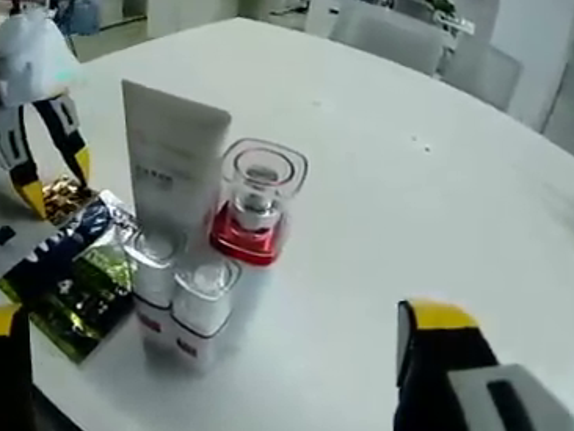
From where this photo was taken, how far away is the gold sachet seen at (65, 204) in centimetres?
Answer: Looks like 29.4 centimeters.
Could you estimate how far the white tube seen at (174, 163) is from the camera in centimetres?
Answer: Roughly 14.9 centimeters.
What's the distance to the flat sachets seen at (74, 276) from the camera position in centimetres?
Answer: It's 24.0 centimeters away.
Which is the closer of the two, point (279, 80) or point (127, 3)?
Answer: I'd say point (279, 80).
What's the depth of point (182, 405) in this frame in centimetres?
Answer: It's about 20.1 centimeters away.
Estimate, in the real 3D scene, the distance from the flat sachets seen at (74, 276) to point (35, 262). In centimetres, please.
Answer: Approximately 4.5 centimeters.
